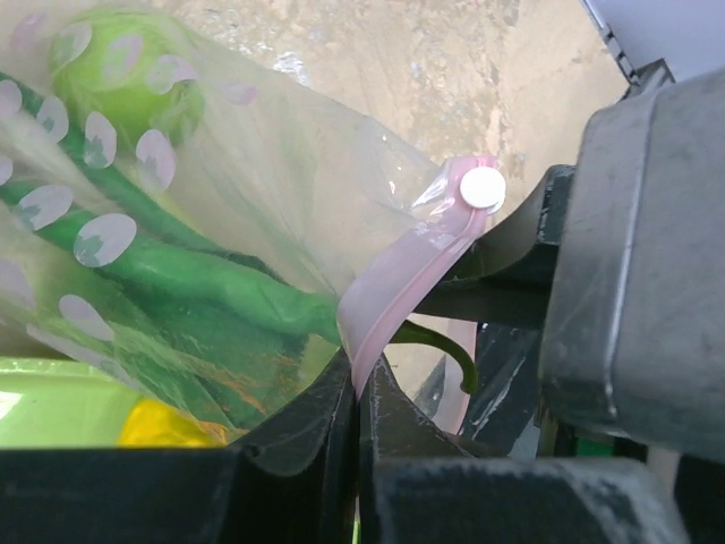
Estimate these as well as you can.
Of the point at x=320, y=387 and the point at x=482, y=75, the one sitting further away is the point at x=482, y=75.
In camera coordinates, the point at x=92, y=91 has a depth of 243mm.
The point at x=520, y=368 sits deeper in the scene than the point at x=141, y=428, by 187mm.
The point at x=535, y=283 sits 131mm from the camera.
